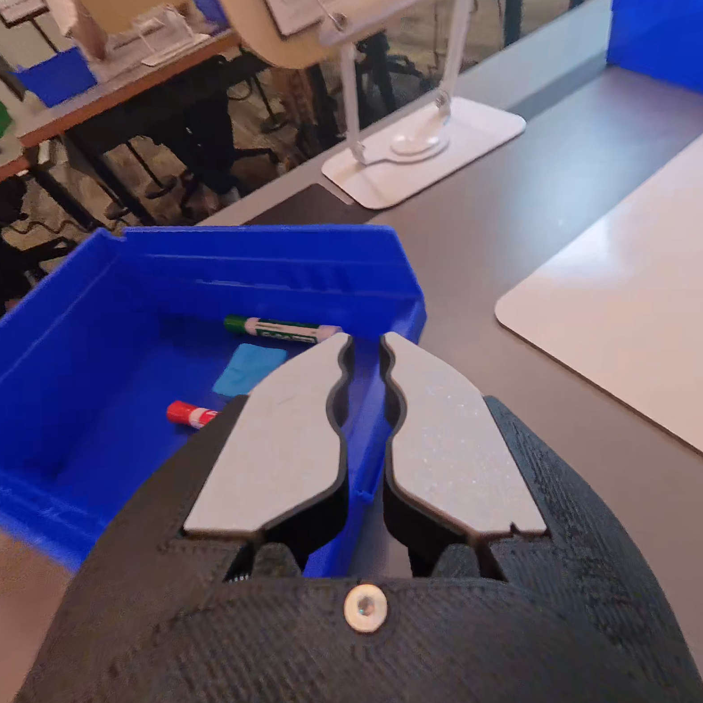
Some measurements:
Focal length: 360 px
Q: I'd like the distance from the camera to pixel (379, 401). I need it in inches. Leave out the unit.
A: 8.2
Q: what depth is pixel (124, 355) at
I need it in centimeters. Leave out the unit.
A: 36.1
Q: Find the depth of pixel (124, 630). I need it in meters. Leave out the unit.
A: 0.051
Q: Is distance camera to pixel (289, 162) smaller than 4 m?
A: Yes.
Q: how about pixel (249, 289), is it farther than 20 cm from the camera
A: Yes.
